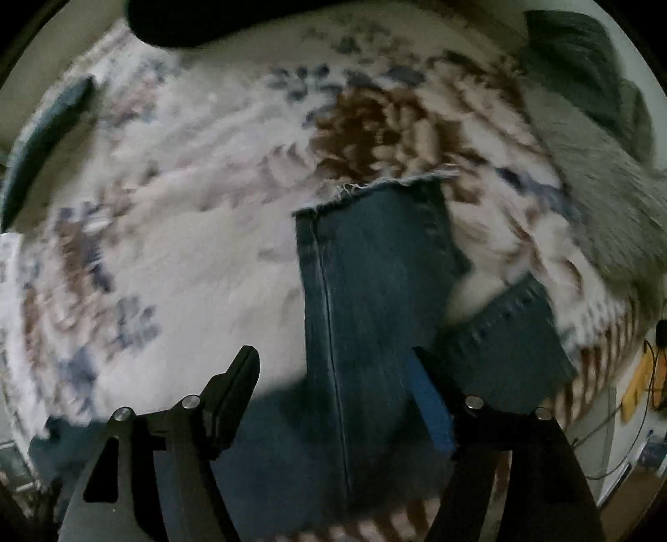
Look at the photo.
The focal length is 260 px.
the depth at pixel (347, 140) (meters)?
roughly 0.171m

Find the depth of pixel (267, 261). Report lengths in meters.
roughly 0.176m

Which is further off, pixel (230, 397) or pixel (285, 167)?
pixel (285, 167)

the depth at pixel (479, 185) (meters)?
roughly 0.164m

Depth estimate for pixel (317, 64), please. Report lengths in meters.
roughly 0.176m

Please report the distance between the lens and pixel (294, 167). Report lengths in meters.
roughly 0.176m

